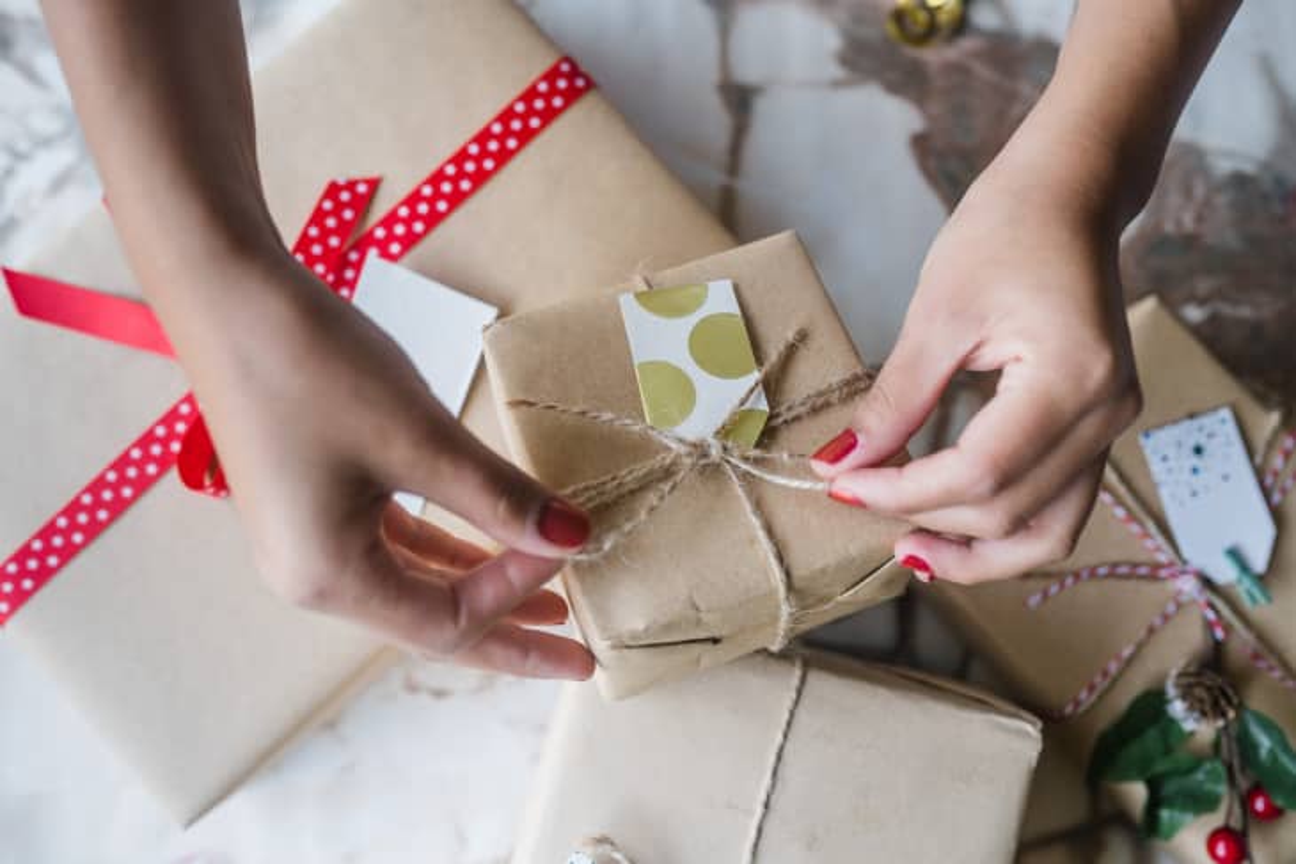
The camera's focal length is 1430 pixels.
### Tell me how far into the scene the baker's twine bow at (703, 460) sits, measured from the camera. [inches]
20.4 inches.

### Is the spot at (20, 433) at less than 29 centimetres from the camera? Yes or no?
No.

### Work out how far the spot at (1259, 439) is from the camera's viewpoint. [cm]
69.1 centimetres.

